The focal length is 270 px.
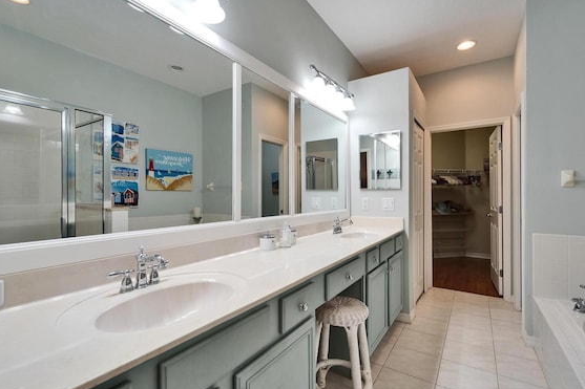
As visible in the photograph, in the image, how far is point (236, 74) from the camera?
1.50 metres

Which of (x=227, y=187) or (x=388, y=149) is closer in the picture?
(x=227, y=187)

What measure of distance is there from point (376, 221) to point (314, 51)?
160 centimetres

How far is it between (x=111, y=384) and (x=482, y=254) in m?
5.71

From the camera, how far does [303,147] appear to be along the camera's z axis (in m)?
2.15

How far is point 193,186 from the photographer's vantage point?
1.32m

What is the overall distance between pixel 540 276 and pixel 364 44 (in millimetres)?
2516

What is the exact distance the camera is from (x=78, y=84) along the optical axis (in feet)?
3.10

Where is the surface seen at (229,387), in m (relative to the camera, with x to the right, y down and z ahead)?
(-0.17, 0.53, 0.75)

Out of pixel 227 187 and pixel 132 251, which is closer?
pixel 132 251

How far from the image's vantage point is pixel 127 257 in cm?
100

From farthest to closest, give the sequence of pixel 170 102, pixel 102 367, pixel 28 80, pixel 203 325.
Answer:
pixel 170 102 > pixel 28 80 > pixel 203 325 > pixel 102 367

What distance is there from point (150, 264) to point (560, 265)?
264cm

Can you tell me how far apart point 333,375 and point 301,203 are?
1181 millimetres

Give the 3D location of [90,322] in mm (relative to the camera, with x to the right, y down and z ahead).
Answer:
(-500, 318, 682)

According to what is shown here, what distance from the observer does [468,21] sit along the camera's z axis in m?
2.36

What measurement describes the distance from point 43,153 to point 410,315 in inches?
107

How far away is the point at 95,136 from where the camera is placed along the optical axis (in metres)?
0.99

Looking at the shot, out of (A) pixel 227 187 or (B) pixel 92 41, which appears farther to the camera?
(A) pixel 227 187

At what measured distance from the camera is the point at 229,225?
4.65ft

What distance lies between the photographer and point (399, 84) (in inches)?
97.3

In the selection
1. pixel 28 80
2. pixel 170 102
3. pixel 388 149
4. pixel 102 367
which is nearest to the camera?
pixel 102 367

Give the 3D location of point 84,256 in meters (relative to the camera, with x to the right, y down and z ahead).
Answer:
(-0.68, 0.20, 0.90)
